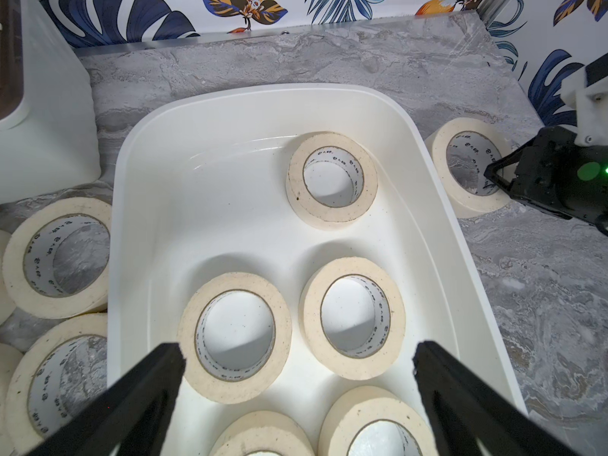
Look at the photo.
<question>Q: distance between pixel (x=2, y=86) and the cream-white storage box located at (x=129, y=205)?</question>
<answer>The straight-line distance between pixel (x=2, y=86) and the cream-white storage box located at (x=129, y=205) is 11.5 centimeters.</answer>
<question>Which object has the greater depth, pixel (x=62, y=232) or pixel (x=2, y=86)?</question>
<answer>Seen from the camera, of pixel (x=62, y=232) and pixel (x=2, y=86) the further one is pixel (x=62, y=232).</answer>
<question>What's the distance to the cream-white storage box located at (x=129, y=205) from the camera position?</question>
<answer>The cream-white storage box located at (x=129, y=205) has a depth from the camera of 23.4 centimeters.</answer>
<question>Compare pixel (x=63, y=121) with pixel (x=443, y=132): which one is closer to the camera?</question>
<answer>Comparing pixel (x=63, y=121) with pixel (x=443, y=132), the nearer to the camera is pixel (x=63, y=121).</answer>
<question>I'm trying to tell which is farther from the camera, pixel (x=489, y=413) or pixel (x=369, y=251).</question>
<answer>Between pixel (x=489, y=413) and pixel (x=369, y=251), the one lying at greater depth is pixel (x=369, y=251).</answer>
